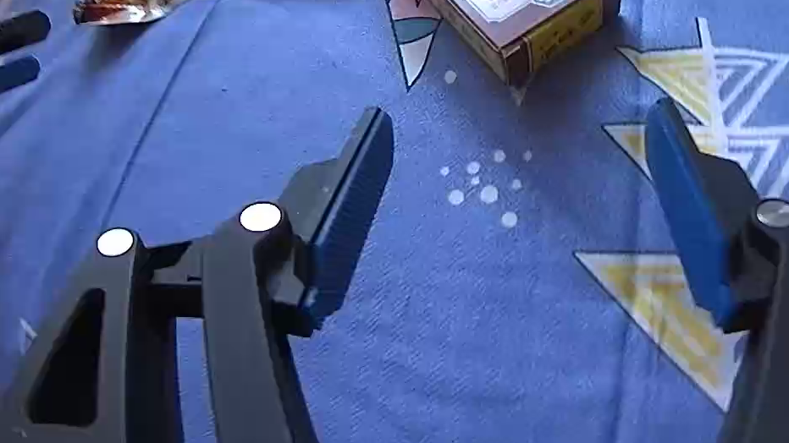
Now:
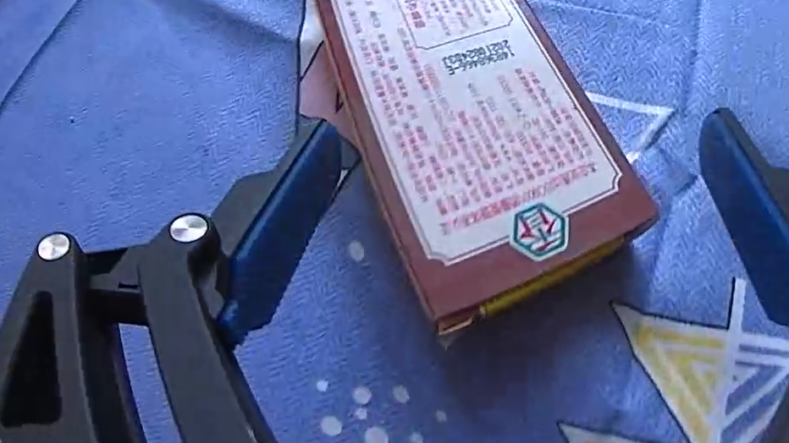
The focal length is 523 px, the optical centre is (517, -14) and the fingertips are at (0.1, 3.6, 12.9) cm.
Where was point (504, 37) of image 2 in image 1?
out of view
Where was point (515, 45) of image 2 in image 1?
out of view
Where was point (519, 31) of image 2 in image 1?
out of view
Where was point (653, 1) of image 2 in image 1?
out of view
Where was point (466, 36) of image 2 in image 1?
out of view
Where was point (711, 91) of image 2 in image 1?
out of view
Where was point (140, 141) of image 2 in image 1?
[282, 80]
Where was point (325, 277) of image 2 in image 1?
[434, 103]
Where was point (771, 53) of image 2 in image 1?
out of view
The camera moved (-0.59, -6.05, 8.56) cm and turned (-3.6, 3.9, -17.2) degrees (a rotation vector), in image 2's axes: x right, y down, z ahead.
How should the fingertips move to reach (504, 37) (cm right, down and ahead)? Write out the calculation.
Match in image 1: out of view, so can't triangulate
Depth ≈ 13.8 cm
Right of the camera = (x − centre x) × depth ÷ focal length = (504 − 517) × 13.8 ÷ 523 = -0.3 cm
Down from the camera = (y − centre y) × depth ÷ focal length = (37 − (-14)) × 13.8 ÷ 523 = 1.3 cm
Offset = (right, down, depth) − fingertips = (-0.3, 1.3, 13.8) − (0.1, 3.6, 12.9) = (-0.4, -2.3, 0.9) cm
Would closing now pinch that exact spot? no
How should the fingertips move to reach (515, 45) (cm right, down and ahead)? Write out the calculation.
Match in image 1: out of view, so can't triangulate
Depth ≈ 13.6 cm
Right of the camera = (x − centre x) × depth ÷ focal length = (515 − 517) × 13.6 ÷ 523 = -0.1 cm
Down from the camera = (y − centre y) × depth ÷ focal length = (45 − (-14)) × 13.6 ÷ 523 = 1.5 cm
Offset = (right, down, depth) − fingertips = (-0.1, 1.5, 13.6) − (0.1, 3.6, 12.9) = (-0.2, -2.1, 0.7) cm
Would closing now pinch that exact spot? no
